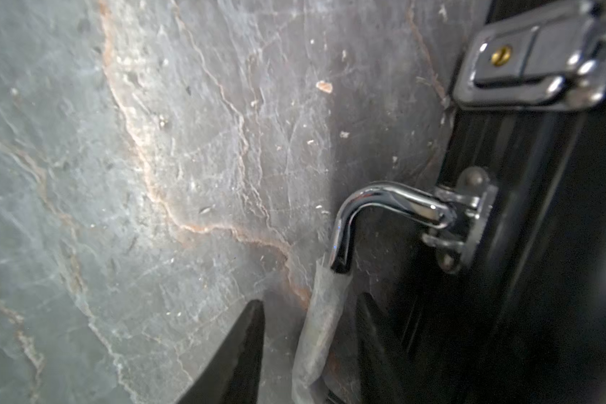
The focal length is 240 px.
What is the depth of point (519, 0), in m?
0.083
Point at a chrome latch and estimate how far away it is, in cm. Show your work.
Pixel: (540, 61)
Edge pixels: (540, 6), (571, 110)
Size in the image = √((571 - 540)² + (110 - 6)²) = 109 px
True size ≈ 3.2 cm
Depth = focal length · true size / size in the image = 240 · 3.2 / 109 = 7.0 cm
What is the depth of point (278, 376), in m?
0.120
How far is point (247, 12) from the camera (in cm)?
8.2
